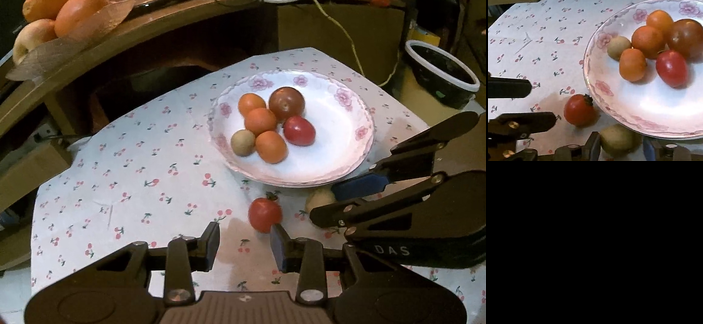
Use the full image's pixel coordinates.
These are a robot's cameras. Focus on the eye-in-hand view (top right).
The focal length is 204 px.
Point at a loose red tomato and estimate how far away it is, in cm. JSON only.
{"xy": [579, 109], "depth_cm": 18.0}
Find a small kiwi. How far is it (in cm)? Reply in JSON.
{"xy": [618, 47], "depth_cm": 20.4}
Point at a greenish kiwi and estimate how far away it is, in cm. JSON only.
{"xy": [618, 140], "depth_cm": 13.9}
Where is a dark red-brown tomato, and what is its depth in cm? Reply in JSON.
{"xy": [688, 38], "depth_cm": 18.2}
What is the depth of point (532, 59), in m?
0.26
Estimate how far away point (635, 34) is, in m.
0.20
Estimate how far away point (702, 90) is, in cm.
18.4
